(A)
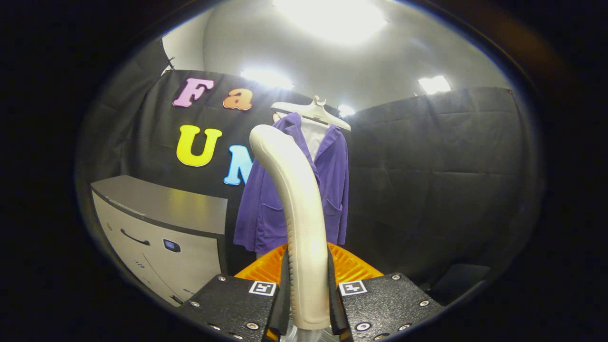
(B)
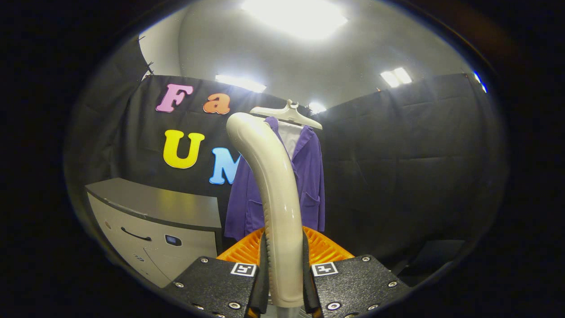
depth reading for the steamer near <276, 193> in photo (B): 4.5 inches
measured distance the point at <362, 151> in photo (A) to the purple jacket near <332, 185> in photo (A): 26.2 inches
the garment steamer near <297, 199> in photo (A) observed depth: 4.7 inches
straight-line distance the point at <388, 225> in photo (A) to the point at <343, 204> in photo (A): 16.1 inches
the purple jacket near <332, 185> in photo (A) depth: 24.7 inches
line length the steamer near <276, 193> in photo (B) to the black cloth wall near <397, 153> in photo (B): 35.8 inches
